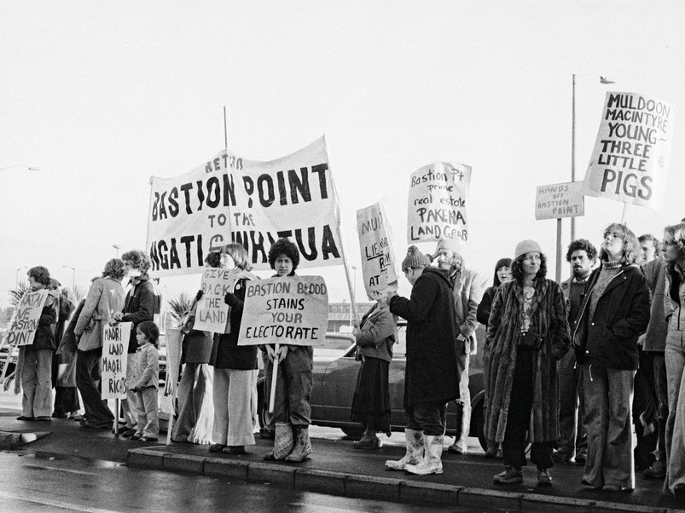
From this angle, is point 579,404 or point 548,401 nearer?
point 548,401

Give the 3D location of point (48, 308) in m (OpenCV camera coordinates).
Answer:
(-4.19, 0.73, 13.18)

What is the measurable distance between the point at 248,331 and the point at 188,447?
1.65 meters

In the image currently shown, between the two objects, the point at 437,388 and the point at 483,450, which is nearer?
the point at 437,388

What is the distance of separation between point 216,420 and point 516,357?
3652mm

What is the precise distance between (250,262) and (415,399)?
358cm

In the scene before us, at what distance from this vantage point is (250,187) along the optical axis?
1131 centimetres

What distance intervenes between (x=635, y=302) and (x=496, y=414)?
58.3 inches

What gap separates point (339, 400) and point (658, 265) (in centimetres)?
474

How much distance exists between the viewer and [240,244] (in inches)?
405

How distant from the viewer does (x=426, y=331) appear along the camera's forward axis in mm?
8332

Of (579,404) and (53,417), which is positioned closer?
(579,404)

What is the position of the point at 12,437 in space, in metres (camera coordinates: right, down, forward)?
(-3.91, 2.15, 10.97)

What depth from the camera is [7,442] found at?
11.0 metres

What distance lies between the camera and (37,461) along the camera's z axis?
9744mm

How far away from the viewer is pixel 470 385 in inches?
411

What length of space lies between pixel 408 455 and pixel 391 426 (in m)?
2.71

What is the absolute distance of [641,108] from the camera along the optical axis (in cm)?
1124

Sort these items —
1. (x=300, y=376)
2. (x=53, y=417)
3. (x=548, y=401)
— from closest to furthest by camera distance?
1. (x=548, y=401)
2. (x=300, y=376)
3. (x=53, y=417)

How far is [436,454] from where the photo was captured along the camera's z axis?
831cm

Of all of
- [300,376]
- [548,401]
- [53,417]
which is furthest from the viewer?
[53,417]

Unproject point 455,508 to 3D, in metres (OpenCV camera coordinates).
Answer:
(0.90, 2.00, 7.28)

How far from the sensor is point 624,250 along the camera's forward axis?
25.3ft
